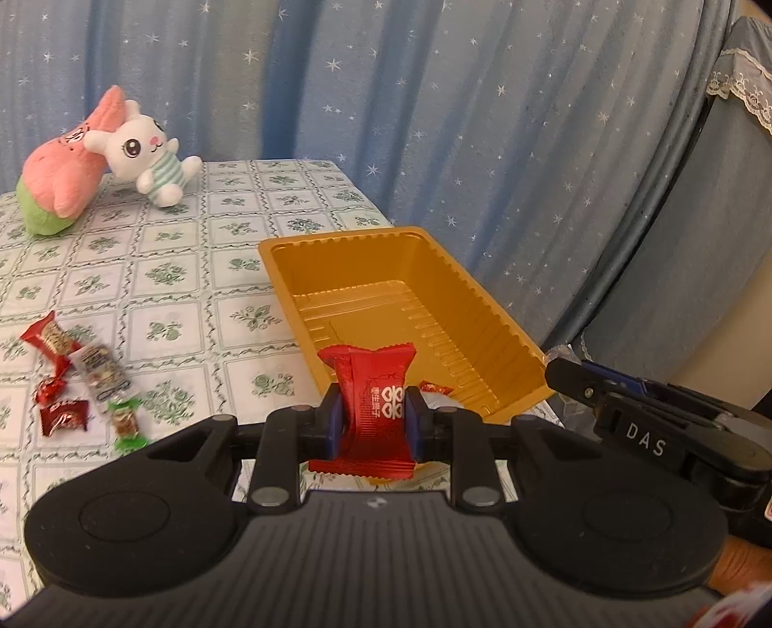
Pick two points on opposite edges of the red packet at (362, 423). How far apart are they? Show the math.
Physical span ≈ 5.3 cm
Endpoints: (362, 476), (364, 348)
Span in pixels = sqrt((364 - 362)^2 + (476 - 348)^2) = 128 px
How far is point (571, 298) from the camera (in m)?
1.119
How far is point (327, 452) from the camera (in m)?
0.093
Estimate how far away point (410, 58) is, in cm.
67.0
